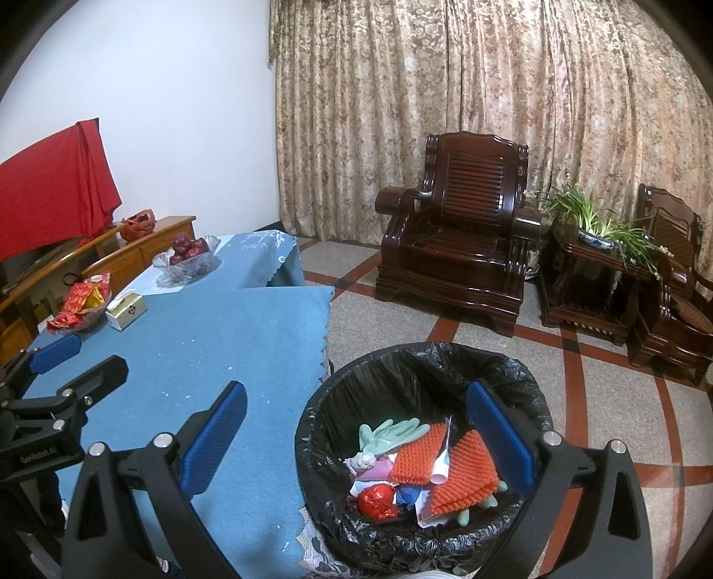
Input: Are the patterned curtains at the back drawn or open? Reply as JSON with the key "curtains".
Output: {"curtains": "drawn"}
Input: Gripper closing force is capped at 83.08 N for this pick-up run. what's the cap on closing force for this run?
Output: The closing force is capped at 83.08 N.
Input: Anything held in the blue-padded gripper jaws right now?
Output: No, the blue-padded jaws are apart with nothing held between them.
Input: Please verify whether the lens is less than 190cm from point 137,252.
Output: yes
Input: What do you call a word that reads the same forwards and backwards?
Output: It's called a palindrome.
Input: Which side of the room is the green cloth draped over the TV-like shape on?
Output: The draped cloth is red, not green, and it's on the left side.
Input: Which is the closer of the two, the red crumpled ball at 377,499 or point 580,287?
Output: the red crumpled ball at 377,499
